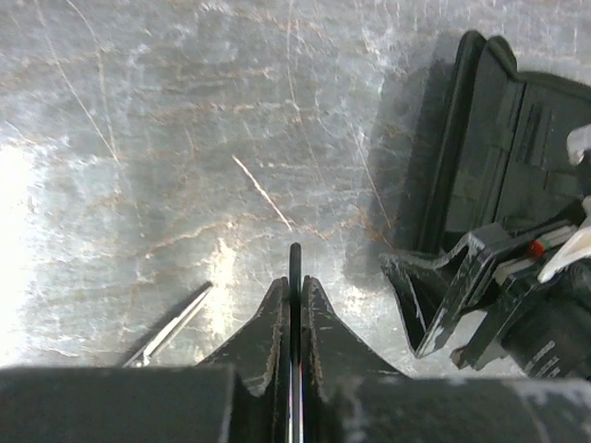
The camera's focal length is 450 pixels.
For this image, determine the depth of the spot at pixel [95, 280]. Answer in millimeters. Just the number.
282
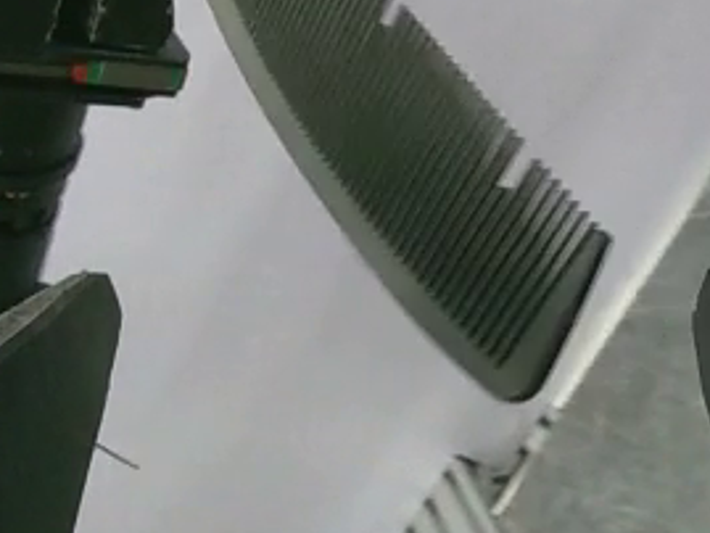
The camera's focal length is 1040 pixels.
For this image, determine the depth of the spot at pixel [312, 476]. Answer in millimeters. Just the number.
852
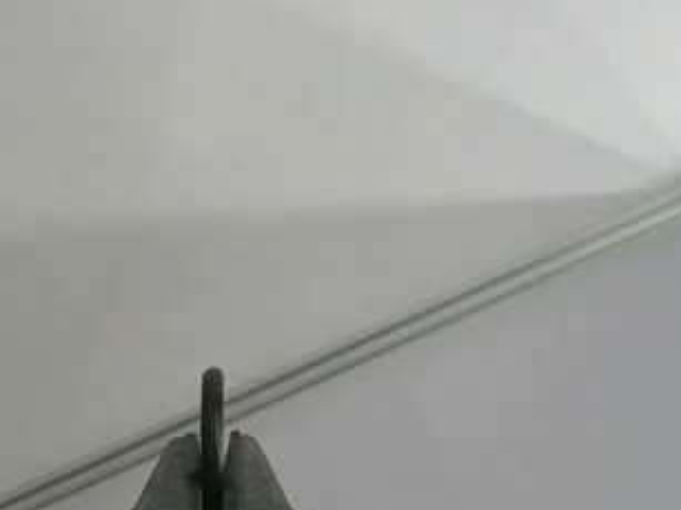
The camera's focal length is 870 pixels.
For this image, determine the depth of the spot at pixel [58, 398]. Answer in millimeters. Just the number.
882
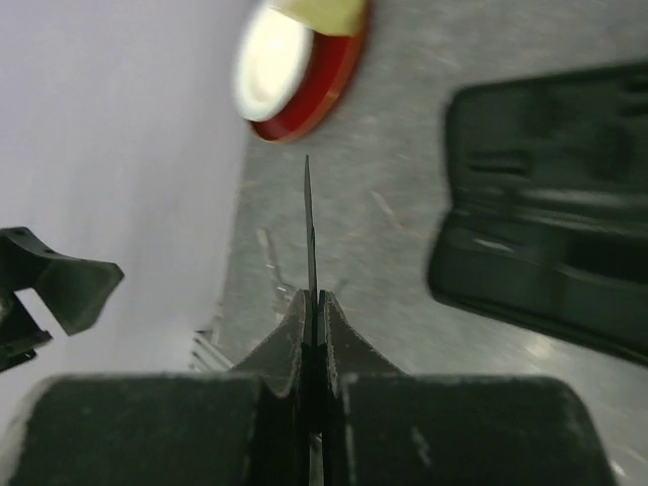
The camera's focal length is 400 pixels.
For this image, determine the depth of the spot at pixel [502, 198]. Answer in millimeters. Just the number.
363
